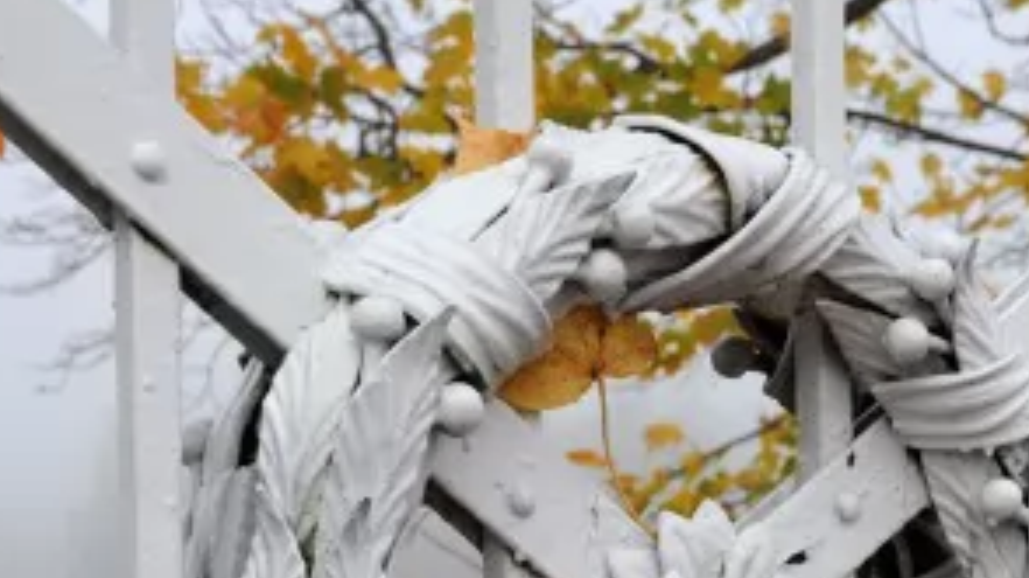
distance from camera to the yellow autumn leaf at (582, 359)? A rough figure will do.
=> The camera is 1.4 metres from the yellow autumn leaf at (582, 359).
For this image, determine the depth of the surface at (813, 271). A rough figure will do.
=> Looks like 1.4 metres.
What depth would a depth sensor at the camera report for the surface at (229, 481)? A rough figure will do.
=> The surface at (229, 481) sits about 1.3 metres away.
What distance is there between the yellow autumn leaf at (582, 359) and the surface at (813, 271)? A rough figure will do.
=> I'd say 0.1 metres.
What depth would a depth sensor at the camera report for the surface at (127, 110)? A rough figure will do.
=> Approximately 1.3 metres.
